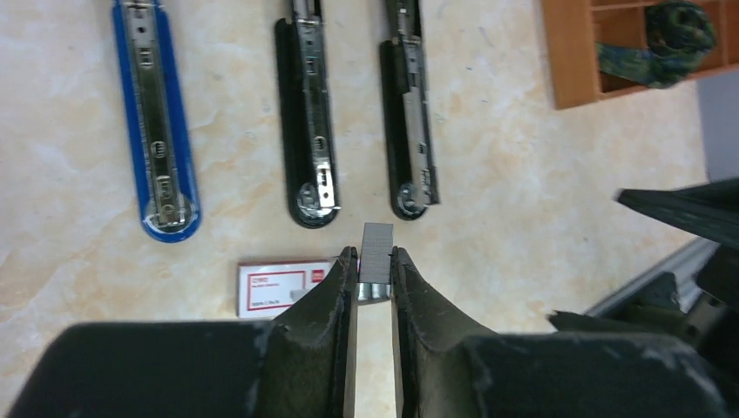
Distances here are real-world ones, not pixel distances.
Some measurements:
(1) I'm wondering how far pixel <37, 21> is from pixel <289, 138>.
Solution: 0.160 m
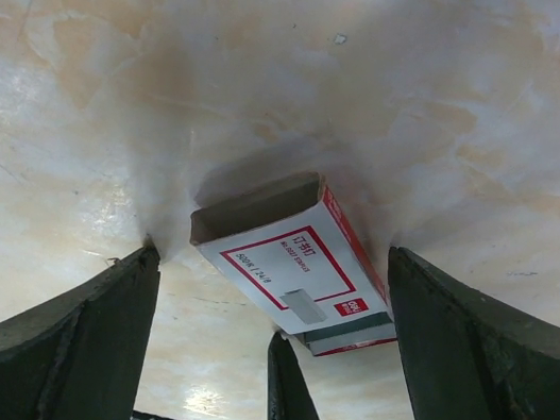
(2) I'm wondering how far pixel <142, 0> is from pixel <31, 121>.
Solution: 0.043 m
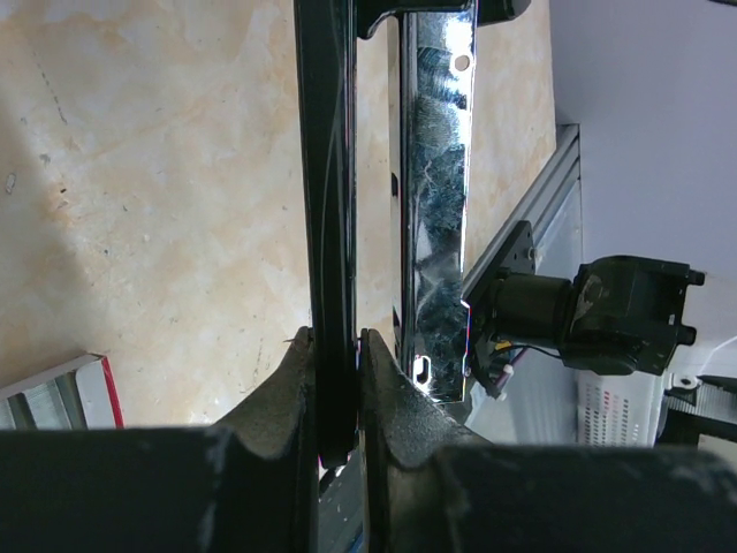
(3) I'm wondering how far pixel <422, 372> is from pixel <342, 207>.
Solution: 0.054 m
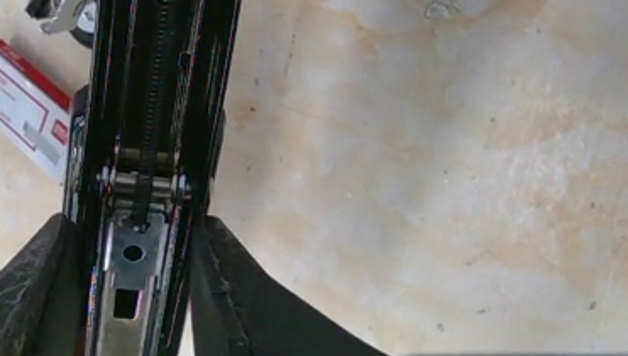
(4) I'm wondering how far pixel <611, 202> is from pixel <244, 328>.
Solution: 0.171 m
